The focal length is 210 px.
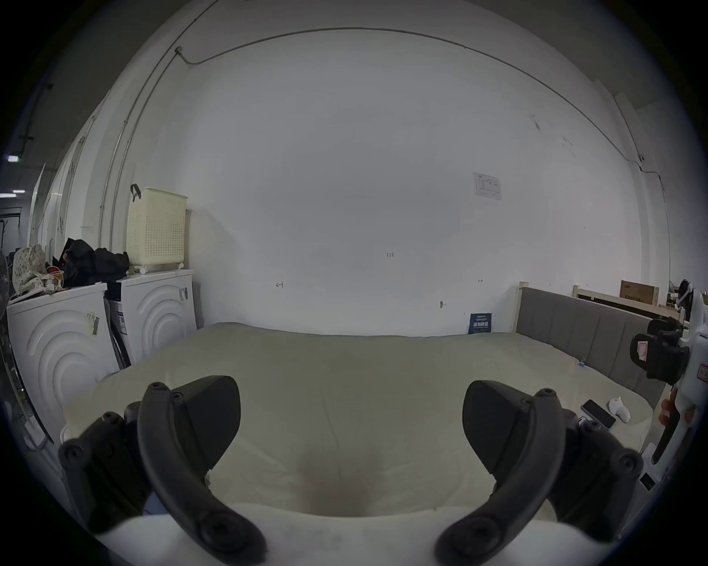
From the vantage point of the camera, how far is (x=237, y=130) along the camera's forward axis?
1.052m

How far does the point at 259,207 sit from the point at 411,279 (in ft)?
3.313

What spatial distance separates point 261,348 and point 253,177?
1.015m

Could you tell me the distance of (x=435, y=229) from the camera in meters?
1.151

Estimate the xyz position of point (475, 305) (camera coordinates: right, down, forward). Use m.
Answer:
(0.779, 0.138, 1.206)

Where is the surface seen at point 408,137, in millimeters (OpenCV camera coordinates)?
(337, -917, 1076)

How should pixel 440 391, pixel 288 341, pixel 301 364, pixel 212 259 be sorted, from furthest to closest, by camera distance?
pixel 212 259, pixel 288 341, pixel 301 364, pixel 440 391

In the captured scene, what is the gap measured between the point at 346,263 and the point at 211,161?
48.35 inches

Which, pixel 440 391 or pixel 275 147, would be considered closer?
pixel 440 391

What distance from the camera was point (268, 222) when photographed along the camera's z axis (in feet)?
3.757

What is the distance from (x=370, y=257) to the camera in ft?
3.840

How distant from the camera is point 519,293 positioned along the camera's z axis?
114.1 cm

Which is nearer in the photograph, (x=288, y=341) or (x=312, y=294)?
(x=288, y=341)

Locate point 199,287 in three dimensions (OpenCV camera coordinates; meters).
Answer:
(-1.079, 0.028, 1.199)

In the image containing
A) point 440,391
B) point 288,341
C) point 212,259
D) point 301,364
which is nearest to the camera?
point 440,391

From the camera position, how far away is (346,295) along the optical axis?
1.196 meters

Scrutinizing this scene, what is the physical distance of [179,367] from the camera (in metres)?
0.574

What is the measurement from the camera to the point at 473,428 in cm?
6.9

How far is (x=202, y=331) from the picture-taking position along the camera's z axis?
3.151ft

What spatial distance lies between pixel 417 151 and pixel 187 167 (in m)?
1.660

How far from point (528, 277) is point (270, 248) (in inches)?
69.90

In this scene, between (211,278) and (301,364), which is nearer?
(301,364)

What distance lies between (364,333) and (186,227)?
143.5 centimetres
